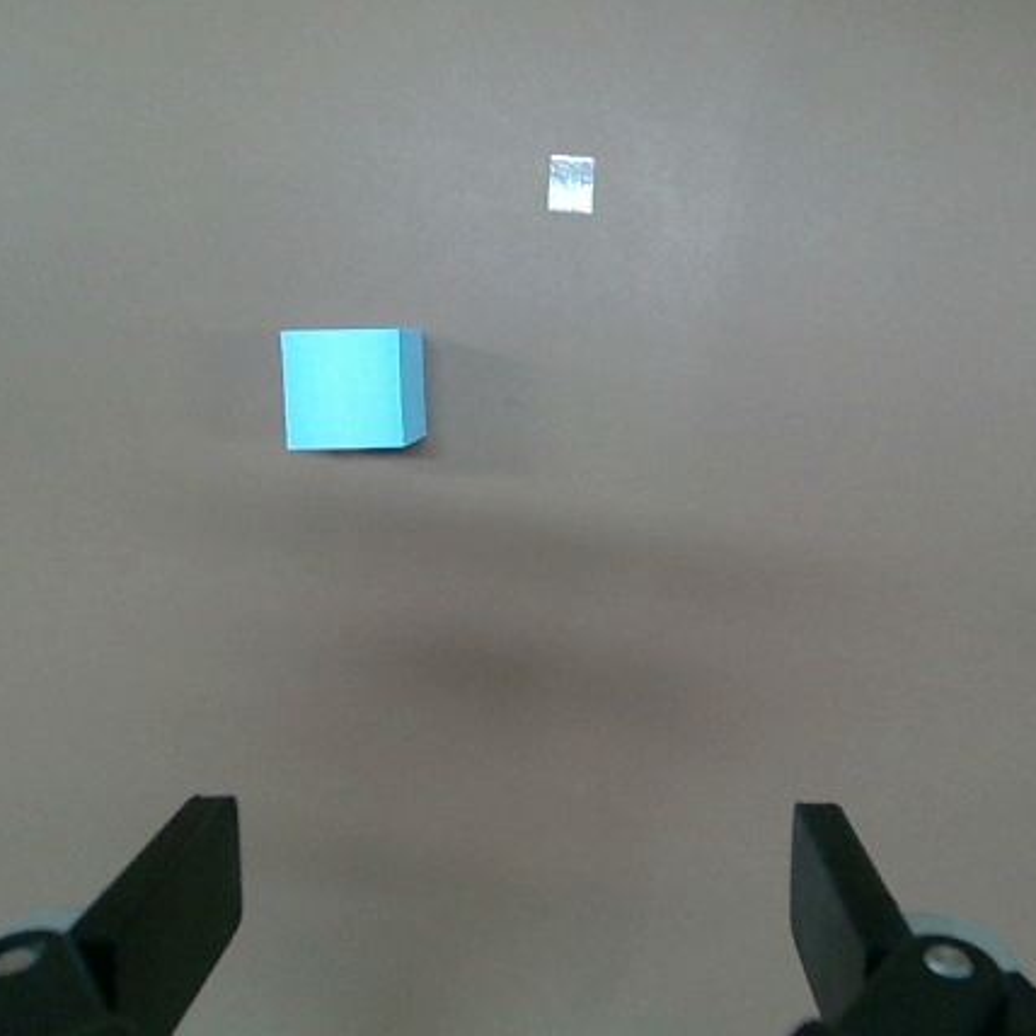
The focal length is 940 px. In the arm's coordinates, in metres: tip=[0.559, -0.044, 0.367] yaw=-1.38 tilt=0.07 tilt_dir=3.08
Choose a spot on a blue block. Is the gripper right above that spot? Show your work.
Blue block: at (354, 381)
Spot straight below the gripper: (573, 469)
Error right in the picture ≈ -0.107 m
Error up in the picture ≈ 0.056 m
Picture right, in the arm's axes = (cos(yaw), sin(yaw)) = (cos(-1.38), sin(-1.38)) = (0.190, -0.982)
Picture up, in the arm's axes = (-sin(yaw), cos(yaw)) = (0.982, 0.190)
Move = error right × picture right + error up × picture up = -0.107 × (0.190, -0.982) + 0.056 × (0.982, 0.190) = (0.035, 0.116) m
Goal = tip + move = (0.559, -0.044) + (0.035, 0.116) = (0.594, 0.072) m
Distance to move = √(0.035² + 0.116²) = 0.121 m
Lined up (within 0.02 m)? 0.121 ≥ 0.02, so no
